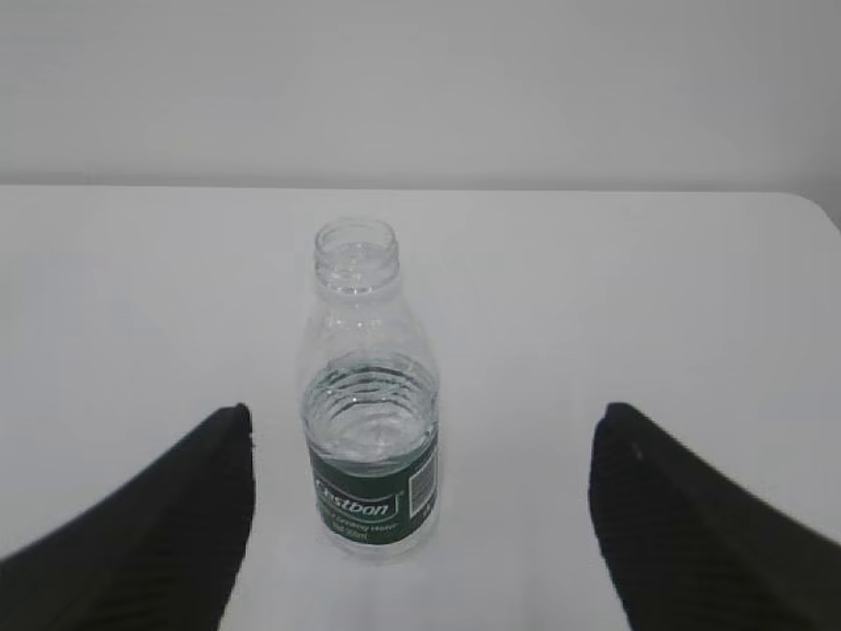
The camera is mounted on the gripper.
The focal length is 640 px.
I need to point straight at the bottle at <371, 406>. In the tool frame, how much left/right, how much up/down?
0.016 metres left, 0.070 metres down
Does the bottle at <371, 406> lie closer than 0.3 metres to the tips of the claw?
yes
